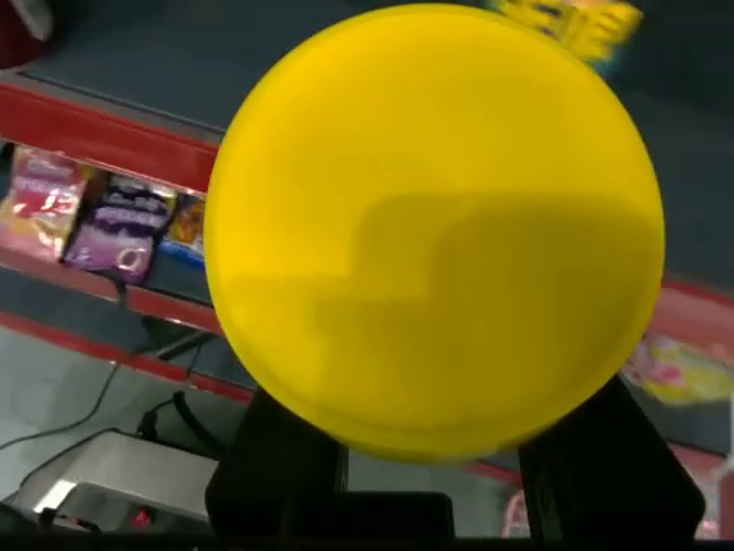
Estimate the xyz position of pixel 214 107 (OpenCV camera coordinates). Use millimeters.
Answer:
(-94, -105, 321)

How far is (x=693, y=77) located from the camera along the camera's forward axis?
0.366 m

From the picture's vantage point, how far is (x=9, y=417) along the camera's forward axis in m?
1.123

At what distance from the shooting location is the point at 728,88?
0.365 metres

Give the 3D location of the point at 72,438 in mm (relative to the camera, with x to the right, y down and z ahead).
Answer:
(-630, 351, 1107)

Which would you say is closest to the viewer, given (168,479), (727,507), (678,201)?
(678,201)

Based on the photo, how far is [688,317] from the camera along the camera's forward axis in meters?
0.312

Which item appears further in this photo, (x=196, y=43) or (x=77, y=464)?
(x=77, y=464)

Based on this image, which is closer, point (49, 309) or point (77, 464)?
point (77, 464)

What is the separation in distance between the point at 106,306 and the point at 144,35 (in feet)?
2.959

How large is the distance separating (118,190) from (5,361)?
26.58 inches

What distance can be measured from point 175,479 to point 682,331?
84.3 cm

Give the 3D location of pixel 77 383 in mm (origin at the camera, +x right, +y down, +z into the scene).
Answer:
(-636, 239, 1137)

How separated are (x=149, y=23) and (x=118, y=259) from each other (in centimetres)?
44.2

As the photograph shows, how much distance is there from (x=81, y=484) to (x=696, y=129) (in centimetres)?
100.5

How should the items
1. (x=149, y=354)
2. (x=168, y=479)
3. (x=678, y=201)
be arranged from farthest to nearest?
(x=149, y=354) > (x=168, y=479) > (x=678, y=201)

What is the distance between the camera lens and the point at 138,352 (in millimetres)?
1081

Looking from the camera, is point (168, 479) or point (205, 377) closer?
point (168, 479)

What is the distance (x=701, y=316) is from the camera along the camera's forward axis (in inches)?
12.20

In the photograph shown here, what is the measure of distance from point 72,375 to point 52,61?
3.265ft

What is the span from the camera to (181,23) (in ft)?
1.146

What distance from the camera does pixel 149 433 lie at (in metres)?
1.058

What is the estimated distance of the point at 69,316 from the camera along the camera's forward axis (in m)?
1.112
